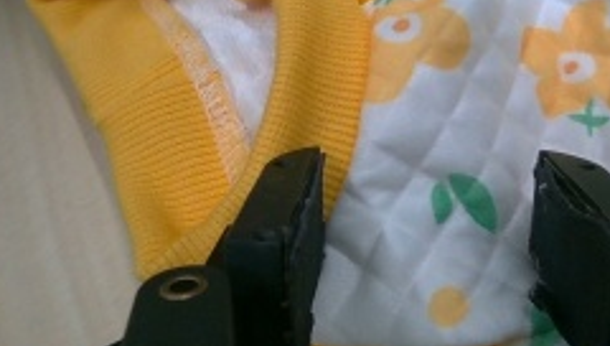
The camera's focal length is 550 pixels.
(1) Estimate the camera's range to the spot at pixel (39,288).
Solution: 13.7 centimeters.
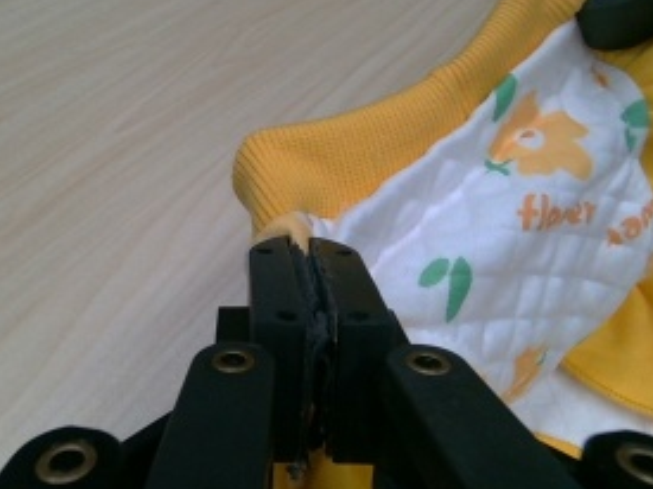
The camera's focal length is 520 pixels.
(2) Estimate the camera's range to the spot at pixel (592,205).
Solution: 13.3 centimeters.
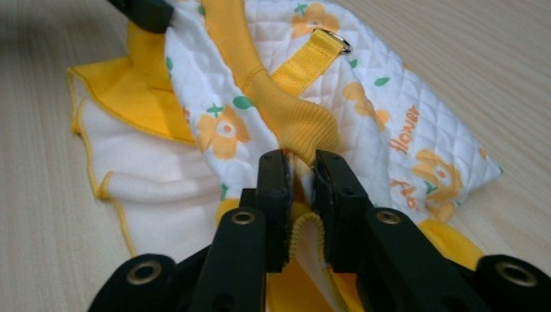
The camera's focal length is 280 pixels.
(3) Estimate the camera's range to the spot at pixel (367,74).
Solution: 14.5 centimeters.
